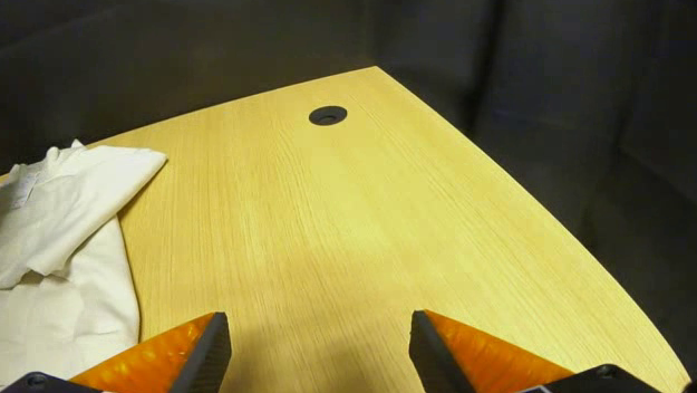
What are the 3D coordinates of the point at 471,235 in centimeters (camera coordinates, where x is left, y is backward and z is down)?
(-11.6, -32.5, 4.3)

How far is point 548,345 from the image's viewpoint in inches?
8.95

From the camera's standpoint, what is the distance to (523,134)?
0.644 metres

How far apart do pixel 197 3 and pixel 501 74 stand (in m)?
0.547

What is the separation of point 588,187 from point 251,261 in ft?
2.152

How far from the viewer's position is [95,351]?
216 millimetres

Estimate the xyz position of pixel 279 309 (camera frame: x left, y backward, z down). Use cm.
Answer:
(5.4, -27.4, 10.5)

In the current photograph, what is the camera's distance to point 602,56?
0.460 metres

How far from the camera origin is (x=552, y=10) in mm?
471

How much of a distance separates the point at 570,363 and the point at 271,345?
9.21 inches

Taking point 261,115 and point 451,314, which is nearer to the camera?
point 451,314

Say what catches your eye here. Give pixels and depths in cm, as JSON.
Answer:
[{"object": "wooden table", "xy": [336, 245], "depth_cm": 32.5}, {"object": "white garment", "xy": [40, 279], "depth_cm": 27.5}]

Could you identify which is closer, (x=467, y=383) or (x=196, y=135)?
(x=467, y=383)

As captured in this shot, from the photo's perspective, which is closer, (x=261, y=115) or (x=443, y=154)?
(x=443, y=154)

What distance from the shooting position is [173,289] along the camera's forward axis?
0.952 ft

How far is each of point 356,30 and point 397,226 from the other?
41.1cm

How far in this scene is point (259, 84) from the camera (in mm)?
566

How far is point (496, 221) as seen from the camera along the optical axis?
13.19 inches
